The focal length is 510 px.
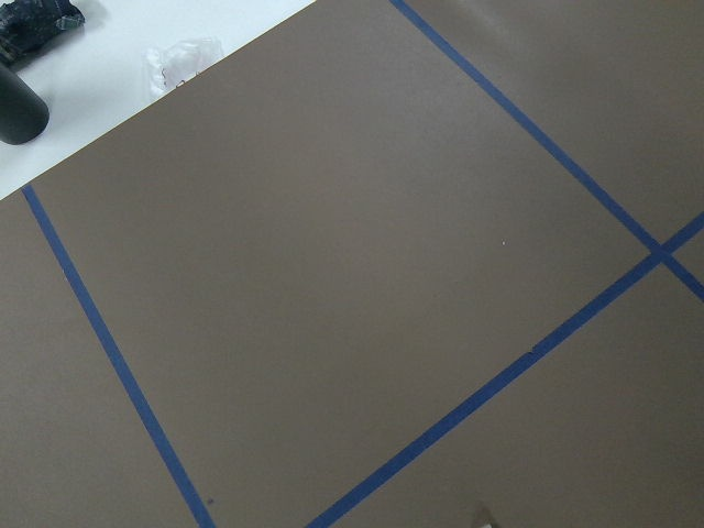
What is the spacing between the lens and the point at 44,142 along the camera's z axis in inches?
24.67

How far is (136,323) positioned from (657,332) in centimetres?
41.7

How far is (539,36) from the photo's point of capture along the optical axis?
48.7 cm

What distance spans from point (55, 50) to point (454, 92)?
1.783 feet

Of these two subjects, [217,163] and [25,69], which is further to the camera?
[25,69]

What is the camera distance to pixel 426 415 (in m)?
0.386

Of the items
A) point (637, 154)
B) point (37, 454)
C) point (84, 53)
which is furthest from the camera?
point (84, 53)

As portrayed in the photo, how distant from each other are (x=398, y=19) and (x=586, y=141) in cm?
21.9

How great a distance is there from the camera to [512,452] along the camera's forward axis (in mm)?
371

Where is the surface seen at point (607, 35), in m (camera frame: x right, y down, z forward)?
(0.241, -0.218, 0.480)

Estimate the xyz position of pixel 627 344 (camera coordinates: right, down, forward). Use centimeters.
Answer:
(21.0, 6.0, 38.8)

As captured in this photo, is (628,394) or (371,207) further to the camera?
(371,207)

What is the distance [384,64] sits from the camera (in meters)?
0.494

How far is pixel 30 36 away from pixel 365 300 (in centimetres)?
58.0

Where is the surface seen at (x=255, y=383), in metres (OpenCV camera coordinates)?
(-0.077, 0.093, 0.406)

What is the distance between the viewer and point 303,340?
413mm

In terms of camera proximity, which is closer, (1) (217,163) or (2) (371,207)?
(2) (371,207)

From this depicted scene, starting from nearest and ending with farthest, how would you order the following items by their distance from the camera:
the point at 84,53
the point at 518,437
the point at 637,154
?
the point at 518,437 → the point at 637,154 → the point at 84,53

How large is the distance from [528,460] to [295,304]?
0.213 meters

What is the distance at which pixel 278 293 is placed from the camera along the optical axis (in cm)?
42.8

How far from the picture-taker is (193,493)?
1.258 ft

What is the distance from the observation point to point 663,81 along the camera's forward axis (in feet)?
1.505

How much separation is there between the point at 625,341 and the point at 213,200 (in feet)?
1.184
